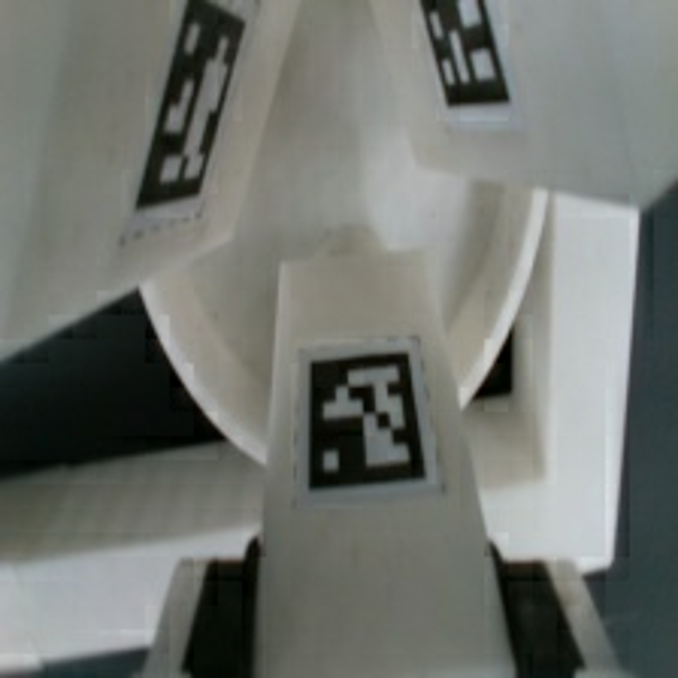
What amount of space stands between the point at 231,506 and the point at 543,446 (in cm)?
8.9

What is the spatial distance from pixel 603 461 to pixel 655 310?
0.04 m

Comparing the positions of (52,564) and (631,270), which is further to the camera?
(52,564)

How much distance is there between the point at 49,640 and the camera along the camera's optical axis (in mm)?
145

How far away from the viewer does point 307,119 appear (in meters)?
0.13

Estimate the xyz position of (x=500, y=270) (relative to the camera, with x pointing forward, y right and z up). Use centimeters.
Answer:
(12.1, 4.0, 0.9)

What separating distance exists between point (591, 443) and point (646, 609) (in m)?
0.08

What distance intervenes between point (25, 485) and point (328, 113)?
0.412 feet

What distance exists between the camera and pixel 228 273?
0.13 m

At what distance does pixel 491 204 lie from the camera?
0.420 feet

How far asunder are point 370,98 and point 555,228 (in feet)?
0.17

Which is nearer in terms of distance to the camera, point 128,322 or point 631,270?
point 631,270

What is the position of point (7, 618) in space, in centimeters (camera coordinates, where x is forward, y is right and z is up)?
(14.4, -10.1, -4.8)

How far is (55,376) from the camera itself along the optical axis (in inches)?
6.22

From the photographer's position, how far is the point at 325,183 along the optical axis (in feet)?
0.44

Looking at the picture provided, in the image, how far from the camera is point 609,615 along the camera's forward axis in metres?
0.18

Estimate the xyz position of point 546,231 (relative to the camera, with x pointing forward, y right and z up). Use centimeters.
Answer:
(12.0, 5.0, 1.4)

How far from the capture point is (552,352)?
122 mm

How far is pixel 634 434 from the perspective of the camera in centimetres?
15.9

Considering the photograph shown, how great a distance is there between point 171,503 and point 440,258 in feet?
0.30
